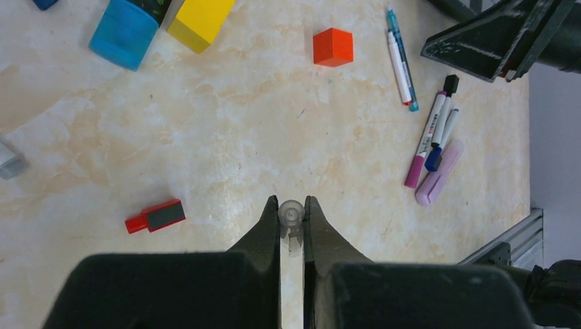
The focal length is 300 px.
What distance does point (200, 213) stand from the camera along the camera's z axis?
0.688 feet

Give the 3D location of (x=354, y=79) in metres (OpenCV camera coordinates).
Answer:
(0.059, -0.086, 0.297)

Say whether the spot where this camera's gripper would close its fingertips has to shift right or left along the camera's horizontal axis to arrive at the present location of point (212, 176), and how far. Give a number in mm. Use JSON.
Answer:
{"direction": "left", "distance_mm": 60}

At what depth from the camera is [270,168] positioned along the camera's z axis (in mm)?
243

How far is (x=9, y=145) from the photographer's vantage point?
0.151 meters

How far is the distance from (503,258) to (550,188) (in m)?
0.259

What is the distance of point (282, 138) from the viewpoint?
249mm

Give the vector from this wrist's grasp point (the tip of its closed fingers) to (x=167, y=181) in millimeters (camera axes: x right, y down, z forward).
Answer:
(-85, -8, 47)

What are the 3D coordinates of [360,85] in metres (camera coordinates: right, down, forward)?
(0.066, -0.081, 0.302)

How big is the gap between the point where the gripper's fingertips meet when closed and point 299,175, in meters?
0.112

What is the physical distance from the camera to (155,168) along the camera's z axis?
0.191 m

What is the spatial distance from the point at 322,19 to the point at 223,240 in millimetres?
211

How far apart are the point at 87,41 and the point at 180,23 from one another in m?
0.053

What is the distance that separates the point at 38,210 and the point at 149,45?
0.111 metres

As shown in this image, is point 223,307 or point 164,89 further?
point 164,89

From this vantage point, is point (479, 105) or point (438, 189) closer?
point (438, 189)

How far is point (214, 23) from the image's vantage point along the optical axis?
7.32 inches

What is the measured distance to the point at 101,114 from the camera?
173 millimetres

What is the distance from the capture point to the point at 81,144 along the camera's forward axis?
0.168 metres

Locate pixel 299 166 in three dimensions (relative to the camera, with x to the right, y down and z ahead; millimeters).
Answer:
(4, 1, 261)

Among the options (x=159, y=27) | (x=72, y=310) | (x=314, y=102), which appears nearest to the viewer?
(x=72, y=310)

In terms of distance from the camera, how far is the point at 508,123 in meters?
0.536

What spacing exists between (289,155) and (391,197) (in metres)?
0.151

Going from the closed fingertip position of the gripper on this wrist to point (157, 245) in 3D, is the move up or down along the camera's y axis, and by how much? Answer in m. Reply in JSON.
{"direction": "down", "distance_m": 0.034}

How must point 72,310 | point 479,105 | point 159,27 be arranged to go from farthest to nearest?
point 479,105 > point 159,27 > point 72,310

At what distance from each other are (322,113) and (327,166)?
0.164 feet
